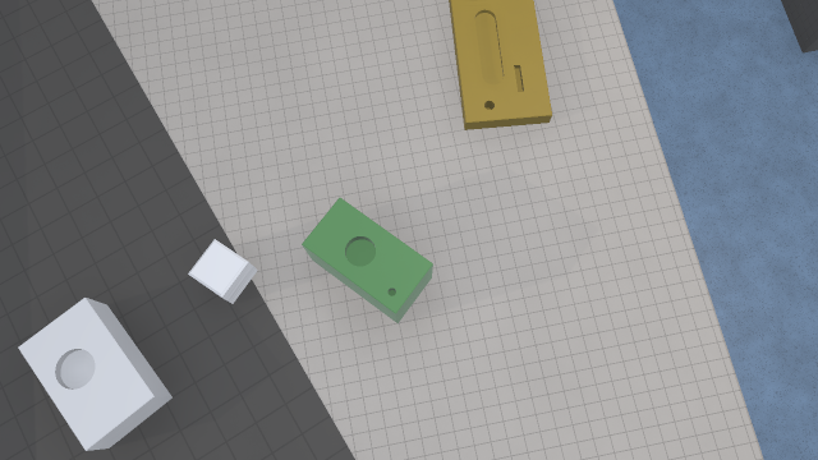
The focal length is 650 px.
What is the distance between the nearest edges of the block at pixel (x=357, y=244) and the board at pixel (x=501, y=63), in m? Roughly 0.101 m.
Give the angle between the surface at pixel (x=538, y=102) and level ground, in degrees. Roughly 0°.
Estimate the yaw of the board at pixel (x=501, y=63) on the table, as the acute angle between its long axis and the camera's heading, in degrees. Roughly 2°.
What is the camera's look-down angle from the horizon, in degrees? Roughly 74°.
